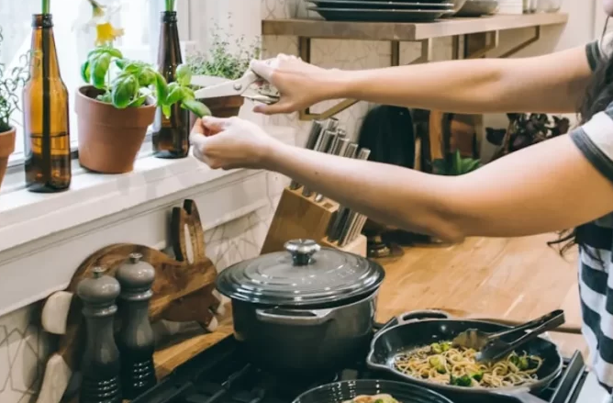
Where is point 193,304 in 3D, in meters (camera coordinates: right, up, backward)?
(-0.19, -0.17, -1.48)

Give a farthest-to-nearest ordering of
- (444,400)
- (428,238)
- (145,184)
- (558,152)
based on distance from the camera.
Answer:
(428,238) > (145,184) > (444,400) > (558,152)

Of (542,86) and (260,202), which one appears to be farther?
(260,202)

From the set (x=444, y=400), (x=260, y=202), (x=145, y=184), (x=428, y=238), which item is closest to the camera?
(x=444, y=400)

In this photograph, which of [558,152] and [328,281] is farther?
[328,281]

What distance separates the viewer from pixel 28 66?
1221mm

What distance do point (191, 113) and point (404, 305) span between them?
0.57 metres

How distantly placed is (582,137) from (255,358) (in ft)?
2.00

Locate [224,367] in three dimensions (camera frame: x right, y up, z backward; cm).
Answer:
(-12, -25, -135)

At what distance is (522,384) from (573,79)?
443 millimetres

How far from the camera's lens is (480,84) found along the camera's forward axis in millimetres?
1378

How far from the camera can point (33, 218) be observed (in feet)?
3.89

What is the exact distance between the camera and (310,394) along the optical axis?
1.19 meters

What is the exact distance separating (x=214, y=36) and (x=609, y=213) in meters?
0.84

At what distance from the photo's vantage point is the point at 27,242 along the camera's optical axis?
3.92 feet

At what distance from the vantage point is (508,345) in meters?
1.33

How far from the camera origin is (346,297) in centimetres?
128

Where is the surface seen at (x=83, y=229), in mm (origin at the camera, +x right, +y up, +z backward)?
(-323, -41, -1301)

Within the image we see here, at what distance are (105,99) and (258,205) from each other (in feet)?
1.62

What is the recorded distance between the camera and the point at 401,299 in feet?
5.91

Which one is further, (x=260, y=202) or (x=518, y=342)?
(x=260, y=202)

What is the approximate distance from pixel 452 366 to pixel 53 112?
2.23 feet

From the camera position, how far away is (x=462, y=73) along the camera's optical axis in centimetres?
138
